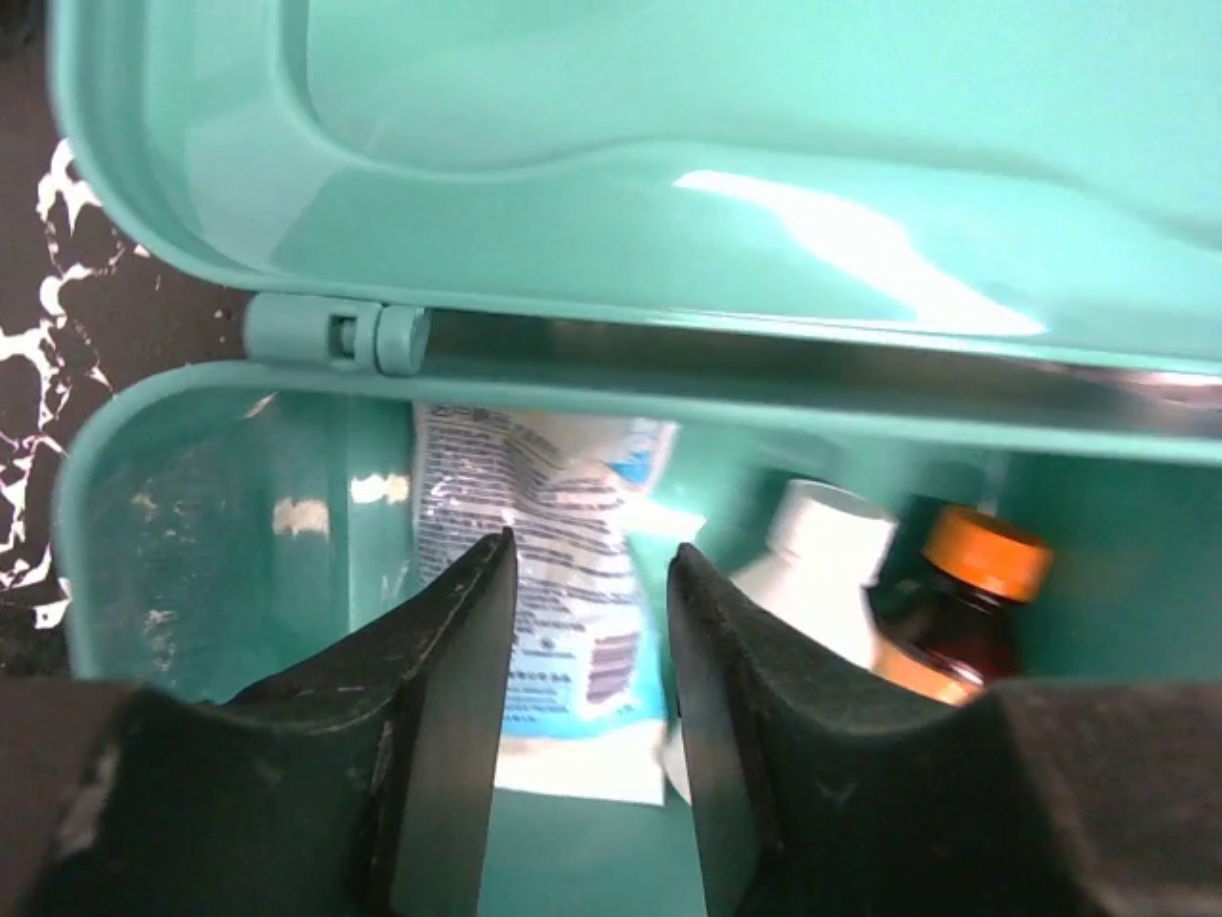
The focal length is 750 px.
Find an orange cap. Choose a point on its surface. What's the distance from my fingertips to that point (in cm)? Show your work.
Where the fingertips would meet: pixel (588, 559), depth ≈ 14.9 cm
Orange cap: pixel (999, 558), depth ≈ 20.6 cm
Forward = object depth - fingertip depth = 20.6 - 14.9 = 5.7 cm
Right of the fingertips ≈ 11.3 cm
Down from the fingertips ≈ 0.7 cm
Total distance = √(forward² + right² + down²) = √(5.7² + 11.3² + 0.7²) = 12.7 cm
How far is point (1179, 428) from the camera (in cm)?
10.4
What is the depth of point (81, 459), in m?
0.093
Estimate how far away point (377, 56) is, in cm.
11.1
